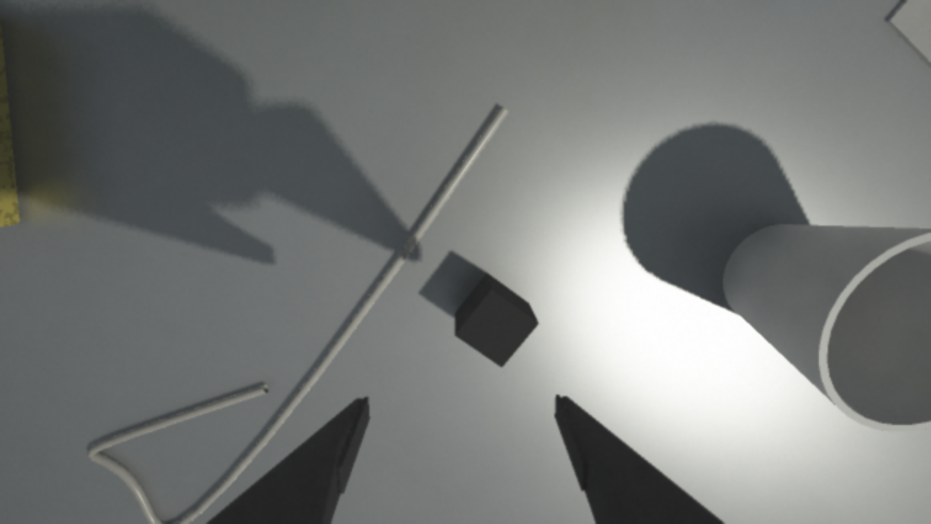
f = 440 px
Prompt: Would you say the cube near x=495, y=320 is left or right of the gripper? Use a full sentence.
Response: Relative to the gripper, the cube near x=495, y=320 is on the right.

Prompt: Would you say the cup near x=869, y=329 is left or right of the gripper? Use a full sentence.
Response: Relative to the gripper, the cup near x=869, y=329 is on the right.

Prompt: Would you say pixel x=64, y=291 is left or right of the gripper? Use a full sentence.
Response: Relative to the gripper, pixel x=64, y=291 is on the left.

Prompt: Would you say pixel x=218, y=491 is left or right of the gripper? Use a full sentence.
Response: Relative to the gripper, pixel x=218, y=491 is on the left.

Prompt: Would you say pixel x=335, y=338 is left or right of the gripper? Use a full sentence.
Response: Relative to the gripper, pixel x=335, y=338 is on the left.

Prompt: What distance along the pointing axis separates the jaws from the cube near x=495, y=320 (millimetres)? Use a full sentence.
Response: For the fingertips to be even with the cube near x=495, y=320, the arm must advance 56mm.

